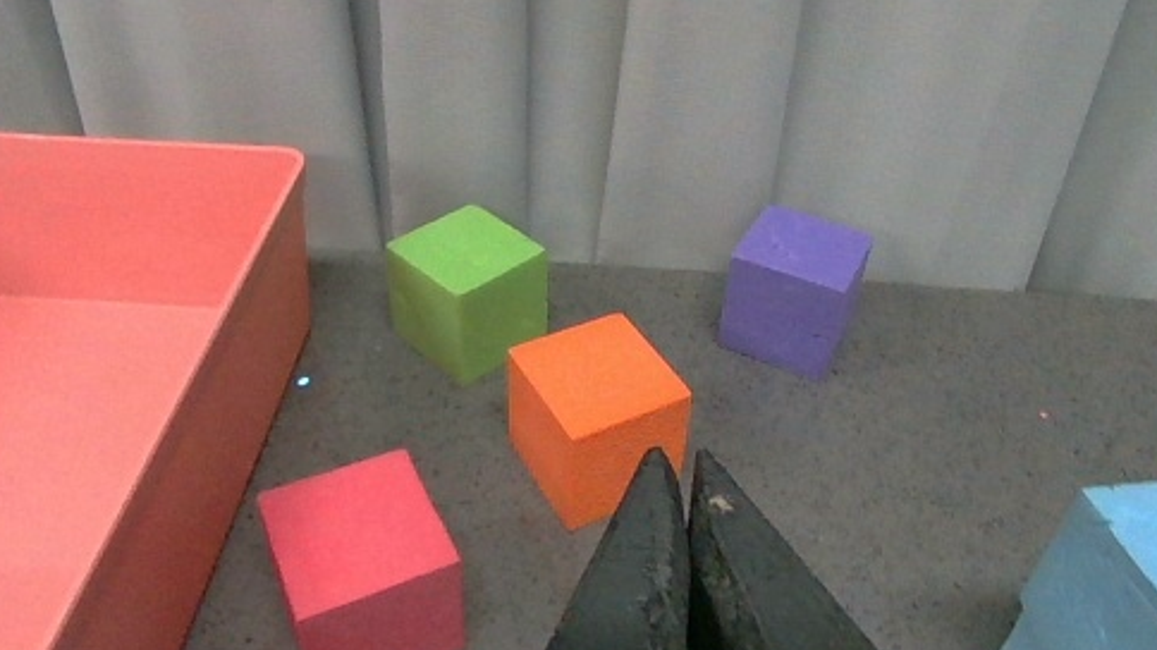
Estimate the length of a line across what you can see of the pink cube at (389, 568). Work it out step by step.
True span ≈ 5.9 cm
Opposite edges: (288, 600), (455, 548)
Span in the image = √((455 - 288)² + (600 - 548)²) = 175 px
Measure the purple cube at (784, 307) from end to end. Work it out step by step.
True span ≈ 8.6 cm
Opposite edges: (765, 361), (817, 215)
Span in the image = √((817 - 765)² + (361 - 215)²) = 155 px
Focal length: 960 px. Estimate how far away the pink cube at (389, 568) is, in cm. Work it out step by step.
Depth = focal length × true span / span in the image = 960 × 5.9 / 175 = 32.4 cm
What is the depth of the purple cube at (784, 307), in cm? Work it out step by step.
Depth = focal length × true span / span in the image = 960 × 8.6 / 155 = 53.3 cm
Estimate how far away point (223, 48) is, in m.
0.52
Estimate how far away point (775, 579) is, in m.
0.08
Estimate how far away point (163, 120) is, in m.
0.55
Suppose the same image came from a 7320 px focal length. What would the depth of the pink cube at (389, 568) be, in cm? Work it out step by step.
Depth = focal length × true span / span in the image = 7320 × 5.9 / 175 = 246.8 cm
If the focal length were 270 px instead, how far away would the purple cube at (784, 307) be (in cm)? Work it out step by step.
Depth = focal length × true span / span in the image = 270 × 8.6 / 155 = 15.0 cm
